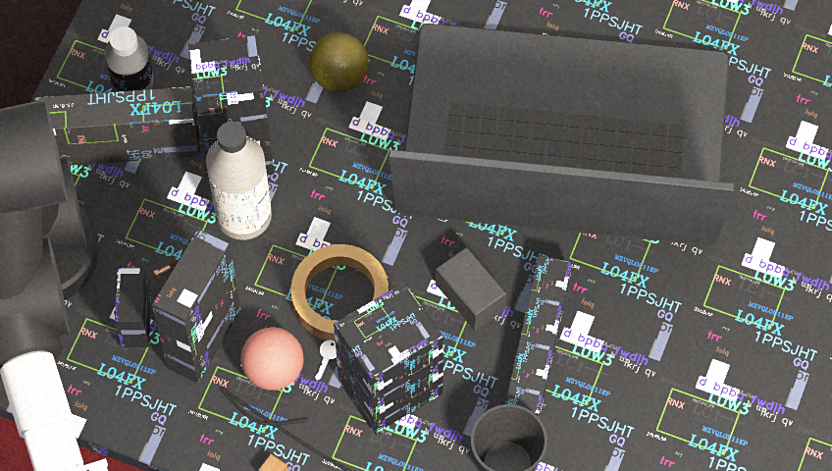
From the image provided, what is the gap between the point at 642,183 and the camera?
271.0 cm

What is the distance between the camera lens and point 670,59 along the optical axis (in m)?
3.000

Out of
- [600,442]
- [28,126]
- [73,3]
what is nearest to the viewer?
[28,126]

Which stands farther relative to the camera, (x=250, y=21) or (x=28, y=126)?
(x=250, y=21)

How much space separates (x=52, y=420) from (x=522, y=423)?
1.644 ft

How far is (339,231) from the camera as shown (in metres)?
2.926

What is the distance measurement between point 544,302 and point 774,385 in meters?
0.263

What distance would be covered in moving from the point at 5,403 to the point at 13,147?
0.438 meters

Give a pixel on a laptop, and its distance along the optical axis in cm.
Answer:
[565,127], 296.5 cm

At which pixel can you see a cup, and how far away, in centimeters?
(508, 439), 281.2 centimeters

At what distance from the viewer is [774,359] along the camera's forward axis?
2.859 m

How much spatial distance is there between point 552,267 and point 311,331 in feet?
0.883

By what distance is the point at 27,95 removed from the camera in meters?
3.501

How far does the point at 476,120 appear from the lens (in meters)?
2.968

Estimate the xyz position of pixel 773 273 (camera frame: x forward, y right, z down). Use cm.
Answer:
(290.2, 39.0, 4.1)

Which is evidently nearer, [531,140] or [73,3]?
[531,140]

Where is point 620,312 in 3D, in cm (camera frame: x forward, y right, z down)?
(288.3, 22.2, 8.4)

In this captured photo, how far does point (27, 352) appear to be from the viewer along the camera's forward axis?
2615 millimetres

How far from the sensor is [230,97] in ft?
9.115
